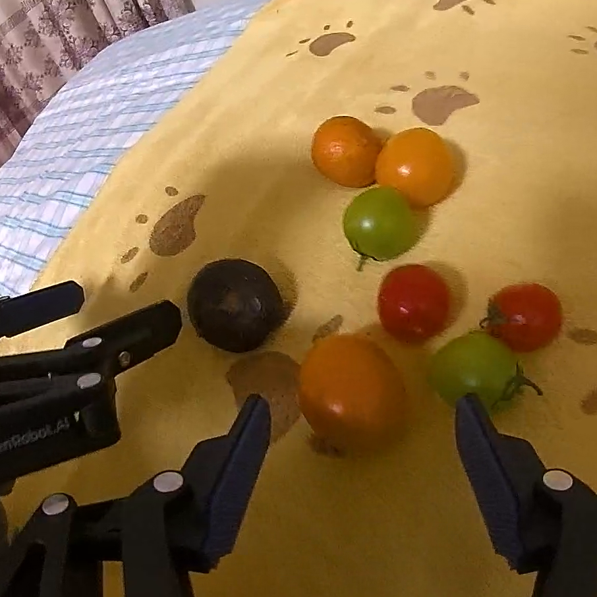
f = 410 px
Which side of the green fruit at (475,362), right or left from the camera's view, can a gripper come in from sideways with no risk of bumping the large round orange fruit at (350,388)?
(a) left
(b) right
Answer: (b) right
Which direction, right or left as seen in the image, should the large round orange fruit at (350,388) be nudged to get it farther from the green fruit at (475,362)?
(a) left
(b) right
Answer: (a) left
